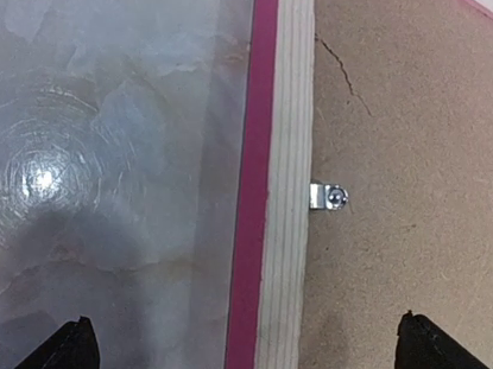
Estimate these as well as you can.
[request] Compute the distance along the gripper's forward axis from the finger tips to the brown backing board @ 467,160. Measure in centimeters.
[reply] Roughly 8.2 centimeters ahead of the tips.
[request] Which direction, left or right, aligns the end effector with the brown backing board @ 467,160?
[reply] Right.
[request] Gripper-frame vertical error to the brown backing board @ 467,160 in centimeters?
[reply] Jog 0.5 centimeters up.
